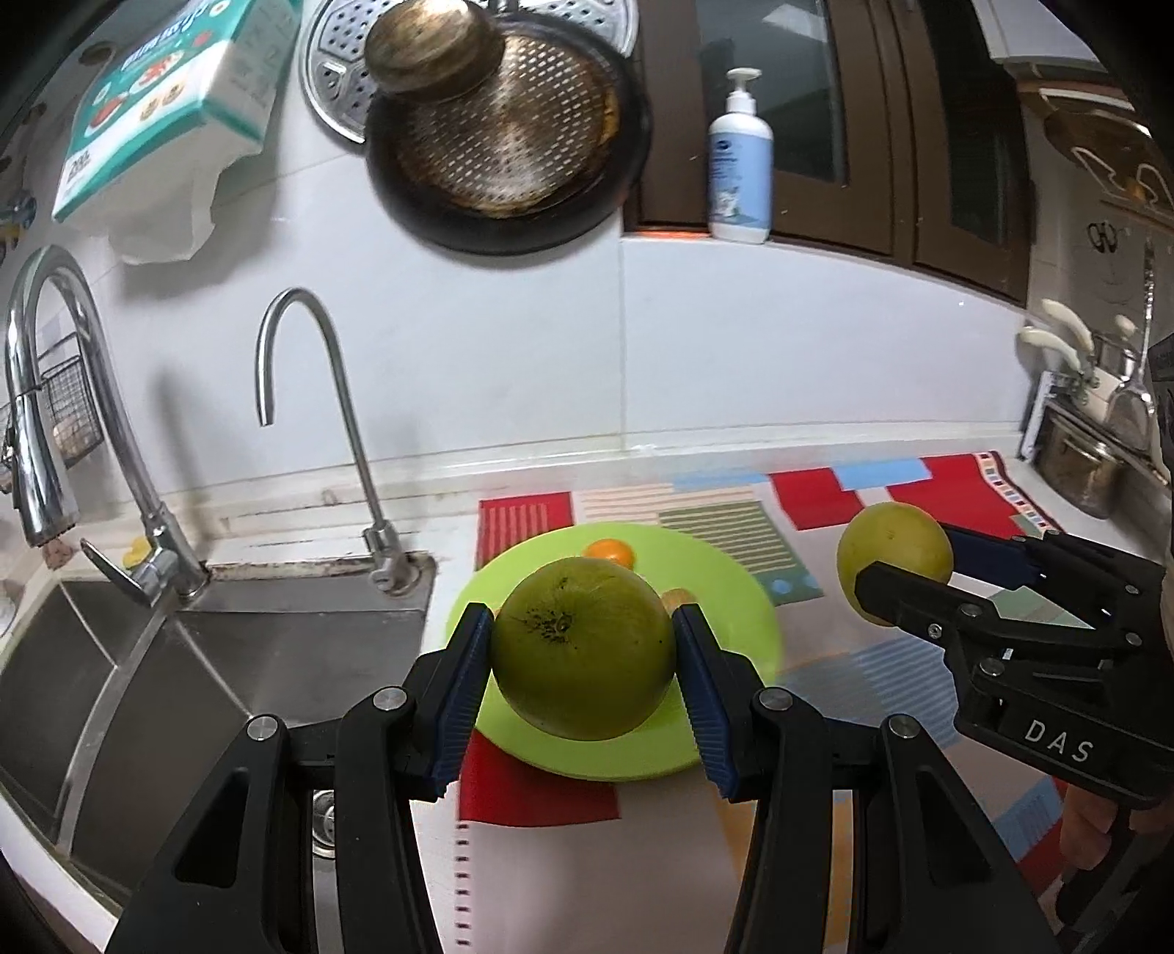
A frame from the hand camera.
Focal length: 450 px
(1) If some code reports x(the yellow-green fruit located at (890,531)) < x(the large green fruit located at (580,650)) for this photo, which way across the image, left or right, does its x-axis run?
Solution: left
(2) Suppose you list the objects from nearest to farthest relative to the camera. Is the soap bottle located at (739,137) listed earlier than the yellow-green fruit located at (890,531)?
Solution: no
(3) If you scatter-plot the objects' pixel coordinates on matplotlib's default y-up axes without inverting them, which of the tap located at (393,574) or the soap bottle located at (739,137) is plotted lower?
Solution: the soap bottle
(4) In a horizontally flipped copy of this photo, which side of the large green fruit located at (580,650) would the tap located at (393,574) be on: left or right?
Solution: right
